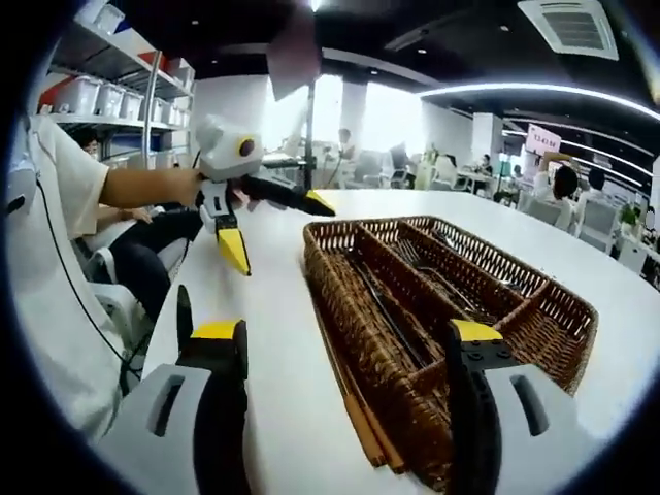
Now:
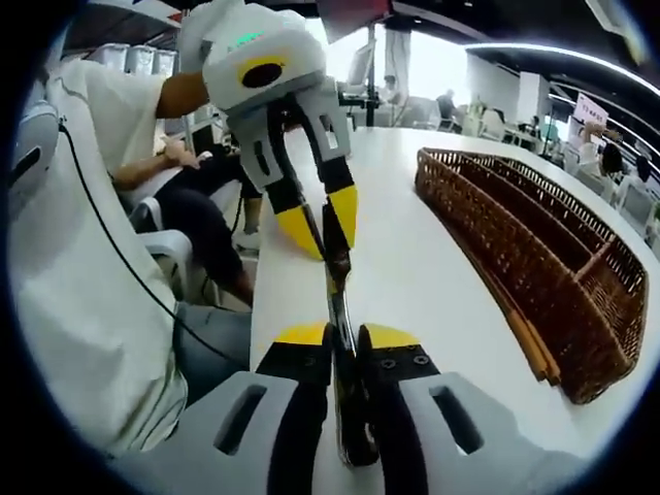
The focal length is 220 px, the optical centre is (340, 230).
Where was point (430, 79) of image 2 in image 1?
[384, 131]
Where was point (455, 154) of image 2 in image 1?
[350, 223]
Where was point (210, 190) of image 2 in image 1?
[159, 247]
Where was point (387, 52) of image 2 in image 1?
[343, 104]
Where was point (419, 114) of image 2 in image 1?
[370, 168]
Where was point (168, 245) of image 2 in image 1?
[115, 298]
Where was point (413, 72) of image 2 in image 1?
[367, 125]
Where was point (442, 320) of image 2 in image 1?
[268, 394]
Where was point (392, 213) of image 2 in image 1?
[266, 293]
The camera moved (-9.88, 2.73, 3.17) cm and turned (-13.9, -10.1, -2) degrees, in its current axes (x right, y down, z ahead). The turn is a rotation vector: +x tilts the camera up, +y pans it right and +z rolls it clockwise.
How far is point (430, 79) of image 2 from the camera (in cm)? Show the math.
Match in image 1: (384, 131)
Lens distortion: too large to triangulate
Depth by eye ≈ 314.5 cm
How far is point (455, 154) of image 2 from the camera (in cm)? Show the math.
Match in image 1: (350, 223)
Lens distortion: too large to triangulate
Depth by eye ≈ 28.6 cm
